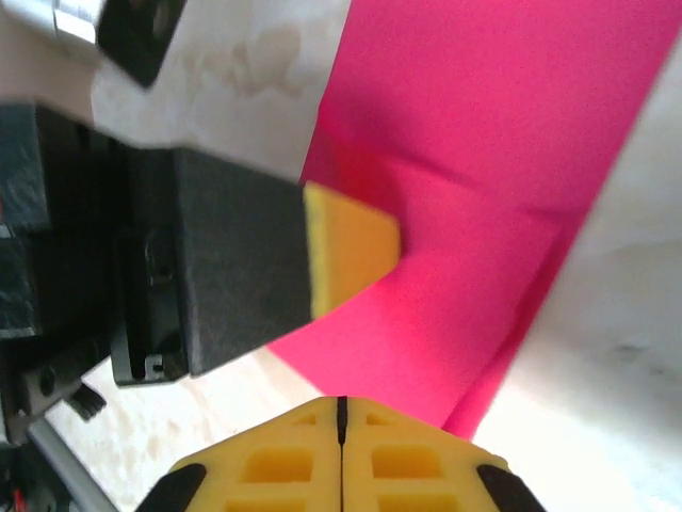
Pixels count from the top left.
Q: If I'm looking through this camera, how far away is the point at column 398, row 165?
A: The point at column 398, row 165 sits about 13.7 cm away.
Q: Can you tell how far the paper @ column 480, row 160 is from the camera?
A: Depth: 12.1 cm.
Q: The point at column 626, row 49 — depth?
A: The camera is 9.9 cm from the point at column 626, row 49.
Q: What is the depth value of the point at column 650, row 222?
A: The camera is 9.9 cm from the point at column 650, row 222.
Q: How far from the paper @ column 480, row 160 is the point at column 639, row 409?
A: approx 7.6 cm
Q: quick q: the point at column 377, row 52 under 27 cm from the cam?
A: yes
